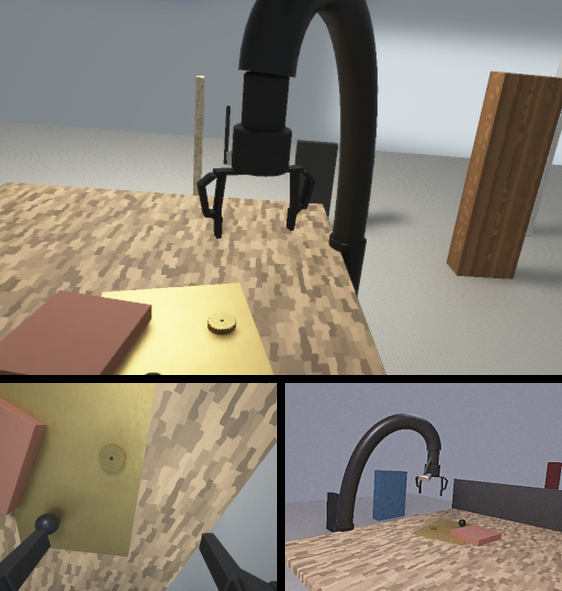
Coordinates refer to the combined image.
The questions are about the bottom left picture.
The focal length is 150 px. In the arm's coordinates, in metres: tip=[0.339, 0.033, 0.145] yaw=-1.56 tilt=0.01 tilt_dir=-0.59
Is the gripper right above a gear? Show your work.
Gear: at (112, 452)
Spot straight below the gripper: (133, 470)
Offset right in the picture ≈ -0.035 m
Offset up in the picture ≈ 0.033 m
Picture right, in the arm's axes = (cos(yaw), sin(yaw)) = (cos(-1.56), sin(-1.56)) = (0.011, -1.000)
Picture up, in the arm's axes = (-sin(yaw), cos(yaw)) = (1.000, 0.011)
Move = offset right × picture right + offset up × picture up = -0.035 × (0.011, -1.000) + 0.033 × (1.000, 0.011) = (0.033, 0.035) m
New position = tip + move = (0.339, 0.033) + (0.033, 0.035) = (0.372, 0.068) m
Distance to move = √(0.033² + 0.035²) = 0.048 m
Lined up (within 0.02 m)? 0.048 ≥ 0.02, so no
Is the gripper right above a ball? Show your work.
Ball: at (47, 523)
Spot straight below the gripper: (133, 470)
Offset right in the picture ≈ -0.158 m
Offset up in the picture ≈ -0.093 m
Picture right, in the arm's axes = (cos(yaw), sin(yaw)) = (cos(-1.56), sin(-1.56)) = (0.011, -1.000)
Picture up, in the arm's axes = (-sin(yaw), cos(yaw)) = (1.000, 0.011)
Move = offset right × picture right + offset up × picture up = -0.158 × (0.011, -1.000) + (-0.093) × (1.000, 0.011) = (-0.095, 0.157) m
New position = tip + move = (0.339, 0.033) + (-0.095, 0.157) = (0.244, 0.190) m
Distance to move = √((-0.095)² + 0.157²) = 0.184 m
Lined up (within 0.02 m)? 0.184 ≥ 0.02, so no
